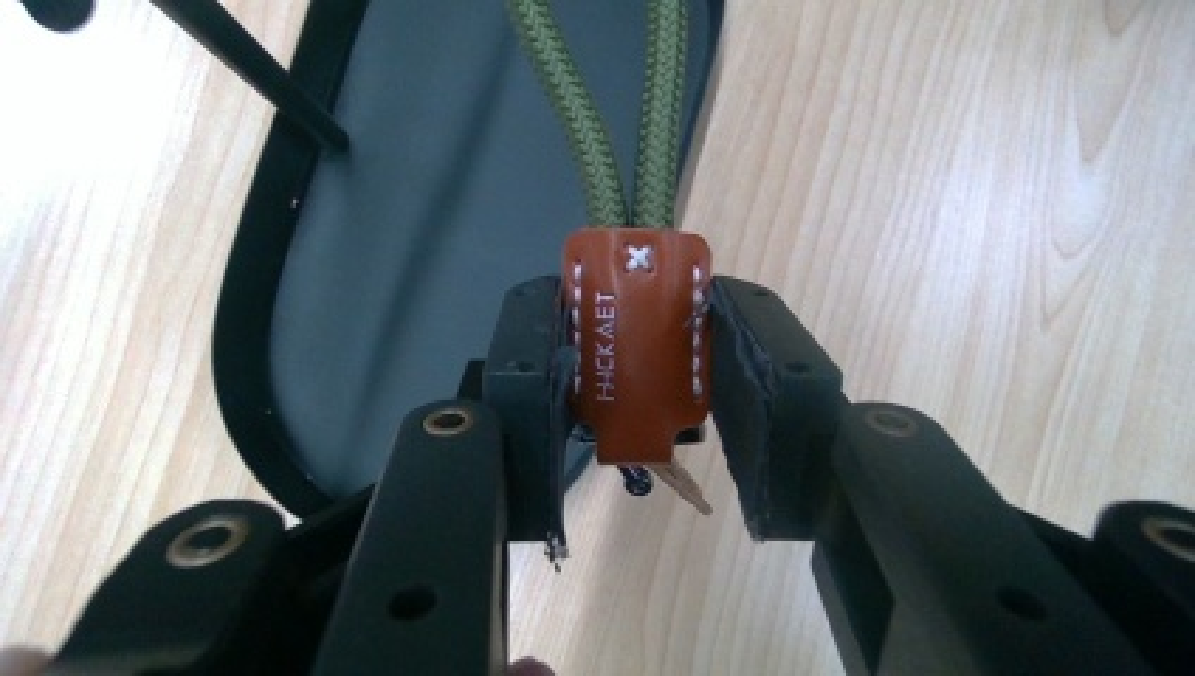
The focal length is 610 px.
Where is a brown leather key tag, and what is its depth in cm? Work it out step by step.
Position in the image: (635, 271)
Edge pixels: (635, 229), (635, 463)
Span in the image = 463 - 229 = 234 px
Real span ≈ 3.8 cm
Distance from the camera = focal length · real span / span in the image = 610 · 3.8 / 234 = 9.9 cm
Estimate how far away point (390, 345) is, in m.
0.253
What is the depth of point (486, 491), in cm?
6.4
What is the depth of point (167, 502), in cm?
25.0
